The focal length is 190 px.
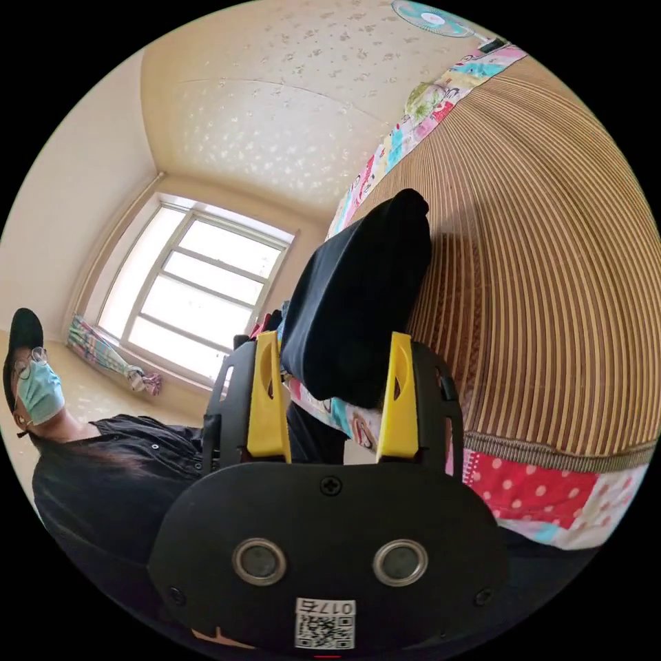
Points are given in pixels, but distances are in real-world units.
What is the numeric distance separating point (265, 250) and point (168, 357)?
152.3cm

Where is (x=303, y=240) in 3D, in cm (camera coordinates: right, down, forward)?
(-25.7, -102.4, 186.7)

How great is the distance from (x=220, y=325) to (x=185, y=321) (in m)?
0.382

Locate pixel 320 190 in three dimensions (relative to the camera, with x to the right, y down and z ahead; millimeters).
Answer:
(-74, -1374, 1488)

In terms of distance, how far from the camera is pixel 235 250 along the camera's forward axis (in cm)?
184.8

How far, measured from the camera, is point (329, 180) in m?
1.362

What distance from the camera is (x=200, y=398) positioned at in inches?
58.46

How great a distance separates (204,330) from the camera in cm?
167.1

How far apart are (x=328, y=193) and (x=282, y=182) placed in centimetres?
47.0

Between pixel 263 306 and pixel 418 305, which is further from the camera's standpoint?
pixel 263 306

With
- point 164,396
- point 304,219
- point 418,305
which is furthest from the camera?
point 304,219

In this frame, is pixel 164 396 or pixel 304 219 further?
pixel 304 219

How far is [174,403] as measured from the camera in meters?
1.385

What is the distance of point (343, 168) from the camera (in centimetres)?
120.1

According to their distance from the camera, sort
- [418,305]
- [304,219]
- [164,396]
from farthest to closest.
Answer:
1. [304,219]
2. [164,396]
3. [418,305]

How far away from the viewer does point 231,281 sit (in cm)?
180.2

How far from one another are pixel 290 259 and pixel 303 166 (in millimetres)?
893

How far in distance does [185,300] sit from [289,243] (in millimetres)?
1268

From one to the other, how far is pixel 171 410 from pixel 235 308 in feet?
3.889

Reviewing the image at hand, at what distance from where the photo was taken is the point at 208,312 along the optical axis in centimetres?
170.4

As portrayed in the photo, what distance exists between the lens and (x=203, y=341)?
5.407ft

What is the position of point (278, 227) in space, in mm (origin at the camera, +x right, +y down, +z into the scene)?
(-525, -1162, 1796)
